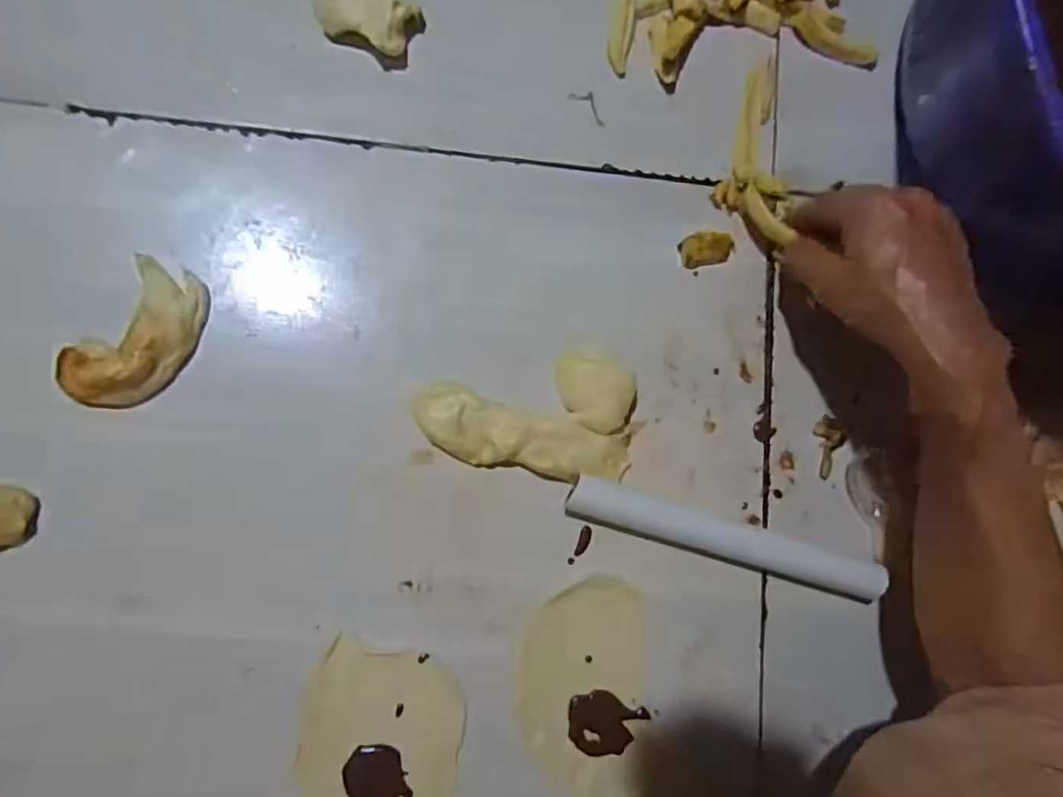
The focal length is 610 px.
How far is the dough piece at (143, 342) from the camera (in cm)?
34.1
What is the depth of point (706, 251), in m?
0.404
